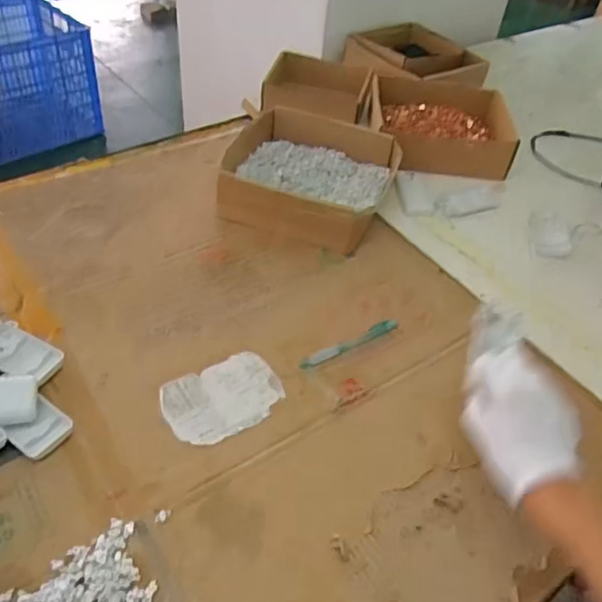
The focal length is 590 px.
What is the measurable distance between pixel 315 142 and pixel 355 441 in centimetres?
47.5

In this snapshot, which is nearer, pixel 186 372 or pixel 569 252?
pixel 186 372

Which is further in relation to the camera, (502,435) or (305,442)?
(305,442)

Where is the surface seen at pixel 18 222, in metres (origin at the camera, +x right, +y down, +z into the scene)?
(-0.350, -0.097, 0.727)

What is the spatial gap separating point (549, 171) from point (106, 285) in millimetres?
664

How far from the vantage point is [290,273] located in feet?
2.306

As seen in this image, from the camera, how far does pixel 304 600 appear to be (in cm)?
45.7

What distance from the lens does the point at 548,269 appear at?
0.735 m

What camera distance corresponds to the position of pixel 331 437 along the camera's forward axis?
1.814 ft

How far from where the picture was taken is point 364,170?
2.741 feet

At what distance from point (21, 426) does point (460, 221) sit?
58.0 cm

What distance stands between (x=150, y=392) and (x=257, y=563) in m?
0.196

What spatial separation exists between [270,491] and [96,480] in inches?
5.91

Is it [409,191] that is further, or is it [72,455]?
[409,191]

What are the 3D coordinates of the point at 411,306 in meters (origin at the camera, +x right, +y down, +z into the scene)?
(0.130, 0.007, 0.690)

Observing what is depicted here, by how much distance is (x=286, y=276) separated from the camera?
0.697m

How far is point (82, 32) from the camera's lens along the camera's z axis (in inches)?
72.35

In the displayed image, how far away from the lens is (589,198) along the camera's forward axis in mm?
850

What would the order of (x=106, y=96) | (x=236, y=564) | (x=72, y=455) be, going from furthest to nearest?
(x=106, y=96)
(x=72, y=455)
(x=236, y=564)

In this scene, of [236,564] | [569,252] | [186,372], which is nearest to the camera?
[236,564]

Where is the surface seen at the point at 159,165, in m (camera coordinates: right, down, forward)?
(-0.199, -0.190, 0.823)

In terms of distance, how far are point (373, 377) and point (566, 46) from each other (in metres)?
0.962

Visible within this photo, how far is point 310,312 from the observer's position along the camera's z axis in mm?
657
